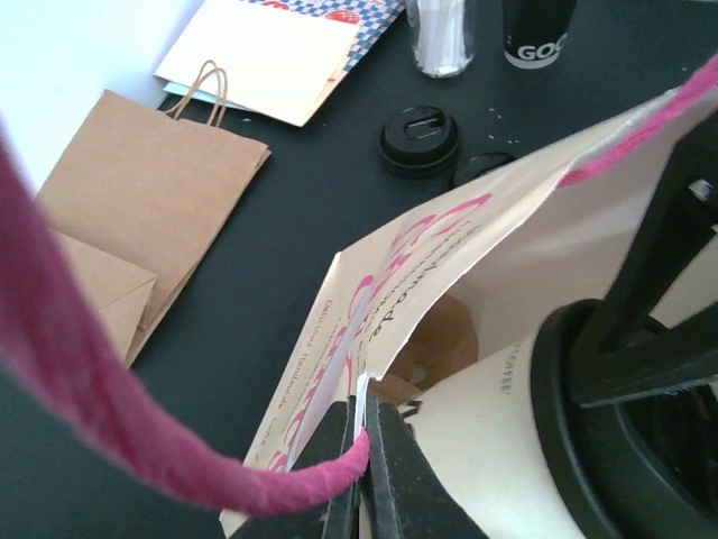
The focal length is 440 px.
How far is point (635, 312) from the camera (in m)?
0.123
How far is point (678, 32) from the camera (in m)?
0.487
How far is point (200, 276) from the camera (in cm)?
47.0
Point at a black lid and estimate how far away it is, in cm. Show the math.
Position in the image: (420, 145)
Edge pixels: (380, 142), (459, 142)
Size in the image = 459 - 380 = 79 px
Real size ≈ 8.2 cm
Depth = focal length * real size / size in the image = 440 * 8.2 / 79 = 45.7 cm
